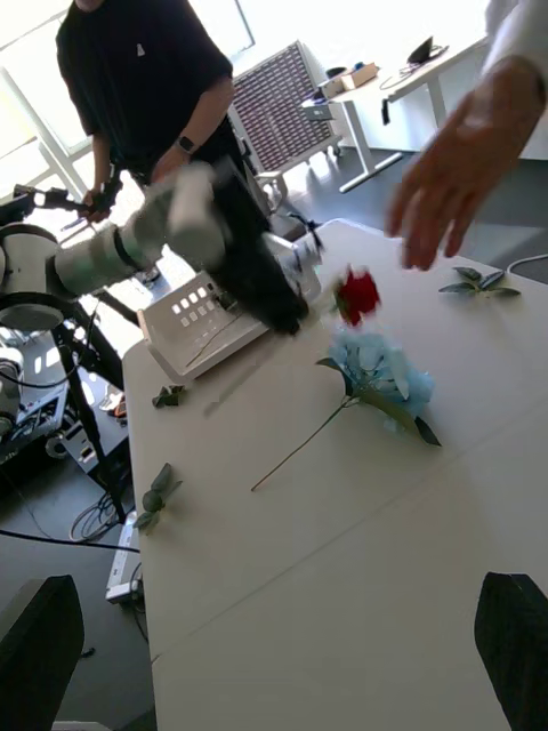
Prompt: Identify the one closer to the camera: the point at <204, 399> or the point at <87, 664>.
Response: The point at <204, 399>

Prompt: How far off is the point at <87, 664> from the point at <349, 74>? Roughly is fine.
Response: 11 ft

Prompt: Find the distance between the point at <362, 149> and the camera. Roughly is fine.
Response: 12 ft

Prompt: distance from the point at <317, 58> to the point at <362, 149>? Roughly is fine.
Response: 3 ft

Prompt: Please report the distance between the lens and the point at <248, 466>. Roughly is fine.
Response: 2 ft

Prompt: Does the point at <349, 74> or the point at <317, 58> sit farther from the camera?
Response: The point at <317, 58>

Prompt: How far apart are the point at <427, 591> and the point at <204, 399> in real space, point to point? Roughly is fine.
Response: 2 ft

